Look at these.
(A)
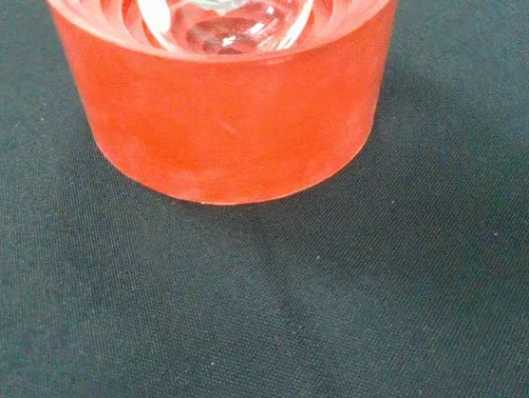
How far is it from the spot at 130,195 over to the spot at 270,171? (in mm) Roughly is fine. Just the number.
41
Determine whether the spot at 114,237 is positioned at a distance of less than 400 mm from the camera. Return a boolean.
True
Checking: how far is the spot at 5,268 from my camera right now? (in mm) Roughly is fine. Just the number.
149
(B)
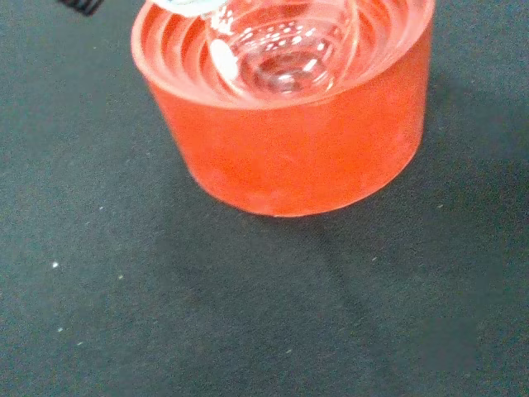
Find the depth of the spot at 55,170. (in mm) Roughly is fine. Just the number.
204
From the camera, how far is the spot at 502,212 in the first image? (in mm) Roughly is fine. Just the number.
161
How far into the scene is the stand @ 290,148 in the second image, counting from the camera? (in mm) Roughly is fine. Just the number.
144
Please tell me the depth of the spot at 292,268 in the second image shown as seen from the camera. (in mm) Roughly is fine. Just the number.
158
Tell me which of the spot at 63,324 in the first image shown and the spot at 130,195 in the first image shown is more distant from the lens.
spot at 130,195 in the first image shown
